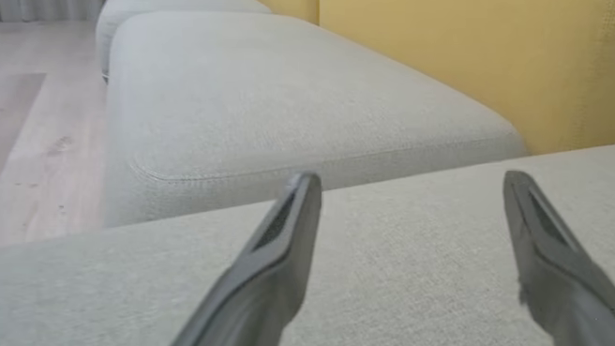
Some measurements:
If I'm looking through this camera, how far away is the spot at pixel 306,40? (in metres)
approximately 1.045 metres
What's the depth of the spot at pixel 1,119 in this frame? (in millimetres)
approximately 1587 millimetres
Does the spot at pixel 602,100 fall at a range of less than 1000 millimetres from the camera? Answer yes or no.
yes
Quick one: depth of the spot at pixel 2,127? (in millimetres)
approximately 1531 millimetres
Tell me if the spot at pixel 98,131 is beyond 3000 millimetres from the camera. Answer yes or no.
no
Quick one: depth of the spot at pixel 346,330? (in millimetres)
approximately 230 millimetres
